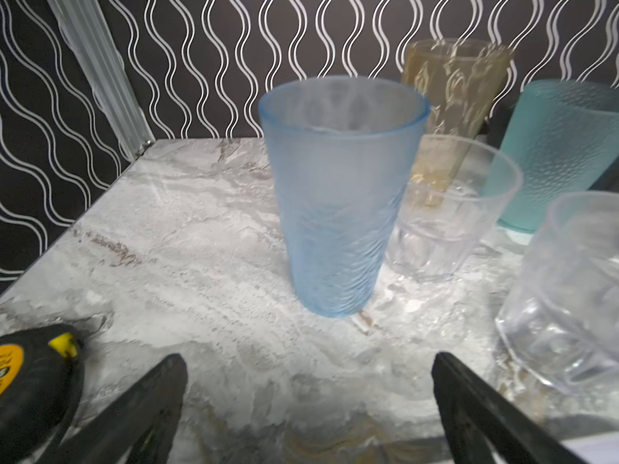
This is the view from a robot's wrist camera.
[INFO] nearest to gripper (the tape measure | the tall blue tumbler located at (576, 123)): tape measure
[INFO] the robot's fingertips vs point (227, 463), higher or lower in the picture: higher
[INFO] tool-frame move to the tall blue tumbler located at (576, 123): 19.0 cm to the right, 6.1 cm up and 13.2 cm forward
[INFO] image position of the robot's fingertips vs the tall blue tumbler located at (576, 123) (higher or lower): lower
